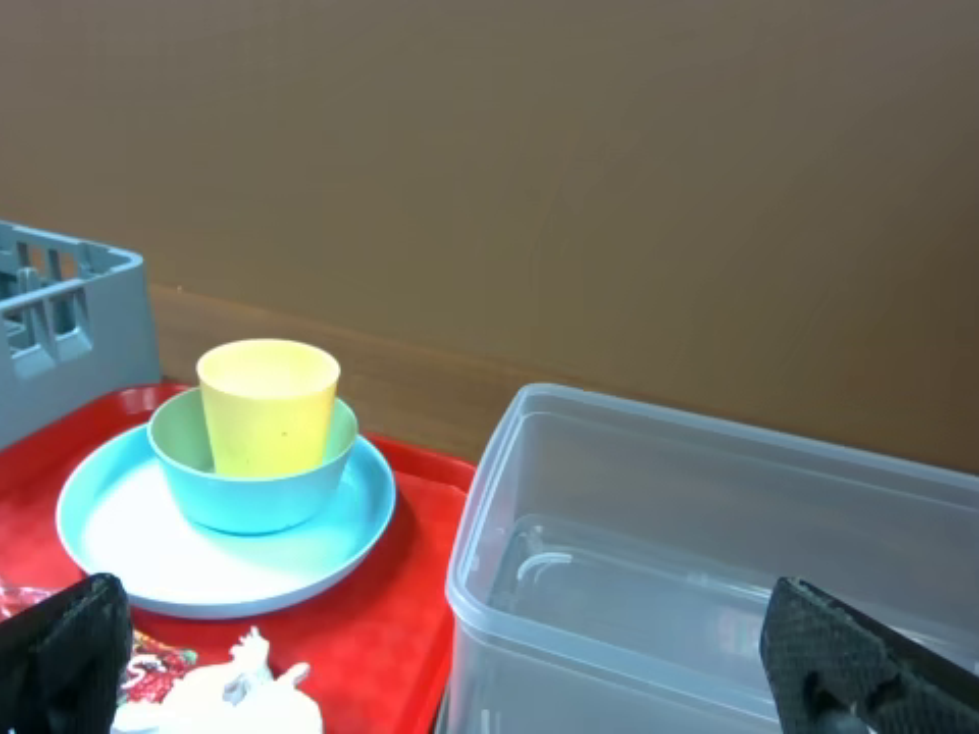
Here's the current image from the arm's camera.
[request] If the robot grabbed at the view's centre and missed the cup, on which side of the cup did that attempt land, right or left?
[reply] right
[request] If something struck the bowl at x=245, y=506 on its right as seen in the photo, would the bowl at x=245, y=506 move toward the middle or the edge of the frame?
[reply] the edge
